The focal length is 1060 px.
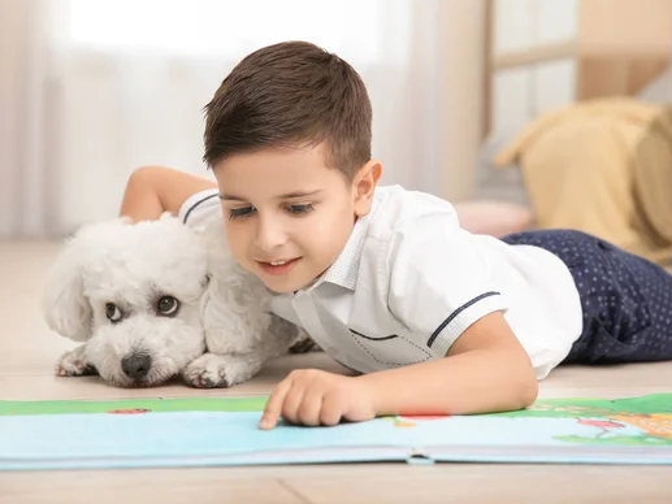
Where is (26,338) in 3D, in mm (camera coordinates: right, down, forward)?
(-522, 146, 1784)

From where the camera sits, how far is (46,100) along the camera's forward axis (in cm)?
462

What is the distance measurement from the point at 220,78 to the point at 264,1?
40 centimetres

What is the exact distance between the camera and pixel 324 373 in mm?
1008

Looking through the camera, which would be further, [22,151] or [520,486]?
[22,151]

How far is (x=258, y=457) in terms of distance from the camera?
2.99 feet

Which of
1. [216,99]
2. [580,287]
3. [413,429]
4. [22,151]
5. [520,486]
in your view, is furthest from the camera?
[22,151]

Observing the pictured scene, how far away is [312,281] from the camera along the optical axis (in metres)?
1.26

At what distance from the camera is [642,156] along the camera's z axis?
3.35m

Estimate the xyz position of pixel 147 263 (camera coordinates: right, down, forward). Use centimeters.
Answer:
(-23, 1, 127)

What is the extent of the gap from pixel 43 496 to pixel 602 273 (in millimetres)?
988

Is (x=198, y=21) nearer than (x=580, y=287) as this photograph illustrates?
No

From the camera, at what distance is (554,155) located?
3.63 metres

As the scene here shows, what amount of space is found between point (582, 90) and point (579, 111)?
796 millimetres

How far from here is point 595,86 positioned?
469 cm

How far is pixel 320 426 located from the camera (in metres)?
1.01

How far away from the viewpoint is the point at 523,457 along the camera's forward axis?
3.08ft

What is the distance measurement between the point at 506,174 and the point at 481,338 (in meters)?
3.05

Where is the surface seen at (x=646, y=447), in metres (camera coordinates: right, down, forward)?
(0.28, 0.18, 0.96)

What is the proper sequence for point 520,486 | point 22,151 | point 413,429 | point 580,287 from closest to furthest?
point 520,486 < point 413,429 < point 580,287 < point 22,151

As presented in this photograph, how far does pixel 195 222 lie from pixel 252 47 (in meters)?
3.41

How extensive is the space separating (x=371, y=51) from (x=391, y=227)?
3.90 m
